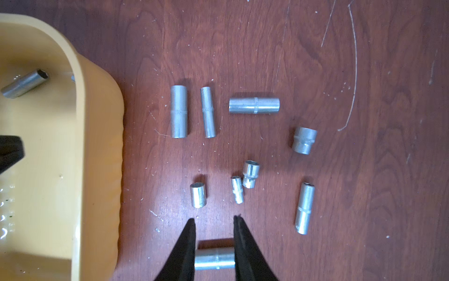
> How far must I push the gripper forward so the fingertips line up with the storage box @ <102, 145>? [inches]
2.0 in
> Based on this wrist cam shot, is the storage box @ <102, 145> left of where the TCP is now? Reply YES or NO.
YES
> Which way and how far, on each of its three axes, should the hand travel to reach the socket @ <214, 259>? [inches]
0.2 in left, 3.2 in down, 1.0 in forward
> Please report the up or down distance, in the wrist camera image, between the gripper's pointing line and the storage box @ <102, 145>. [inches]
1.0 in up
